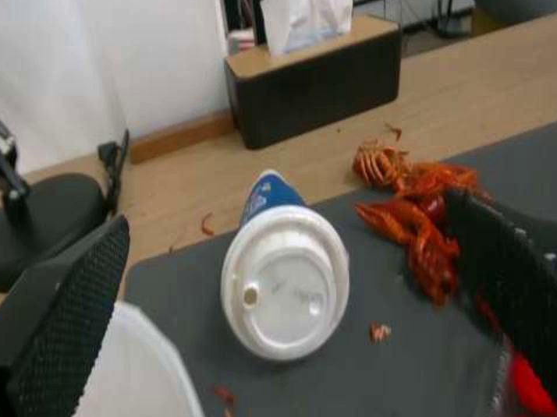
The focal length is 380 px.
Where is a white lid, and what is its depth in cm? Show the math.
Pixel: (284, 279)
Opposite edges: (221, 282), (348, 282)
Span in the image = 348 - 221 = 127 px
Actual span ≈ 9.0 cm
Distance from the camera = focal length × actual span / span in the image = 380 × 9.0 / 127 = 26.9 cm
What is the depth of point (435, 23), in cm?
255.1
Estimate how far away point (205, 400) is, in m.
0.279
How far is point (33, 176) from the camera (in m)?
0.593
